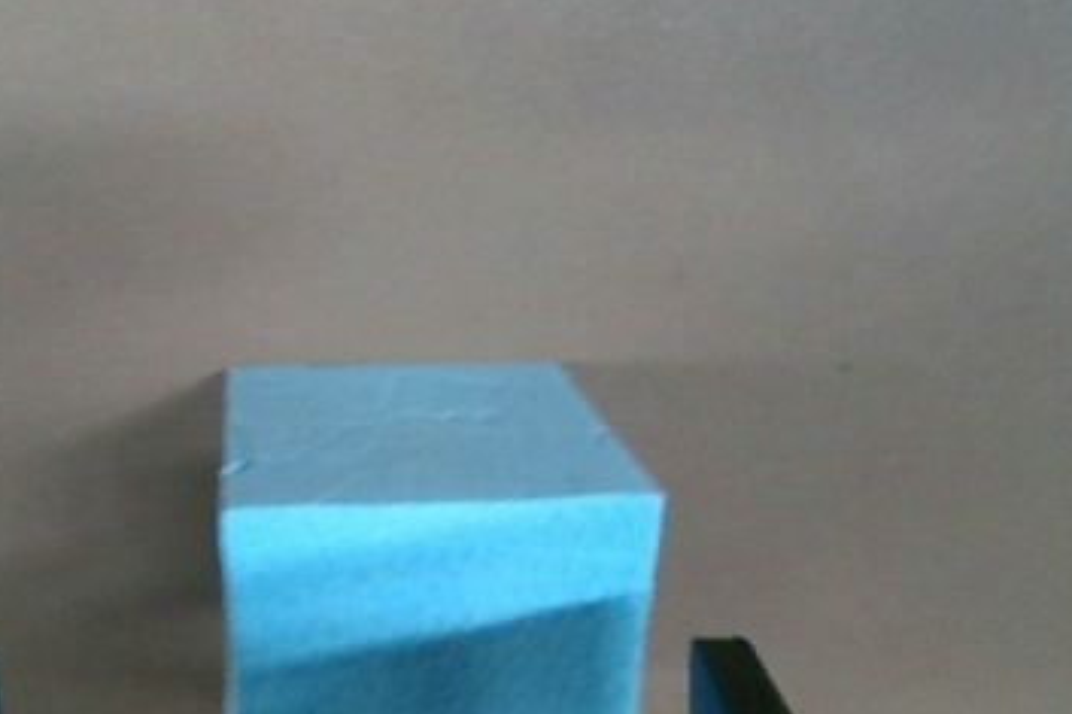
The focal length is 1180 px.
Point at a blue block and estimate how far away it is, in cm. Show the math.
Position in the image: (438, 533)
Edges: (230, 637), (643, 633)
Apparent span = √((643 - 230)² + (637 - 633)²) = 413 px
True span ≈ 5.4 cm
Distance from the camera = focal length · true span / apparent span = 1180 · 5.4 / 413 = 15.4 cm
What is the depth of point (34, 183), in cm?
19.4
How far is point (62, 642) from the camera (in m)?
0.208
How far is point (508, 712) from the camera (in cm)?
15.3
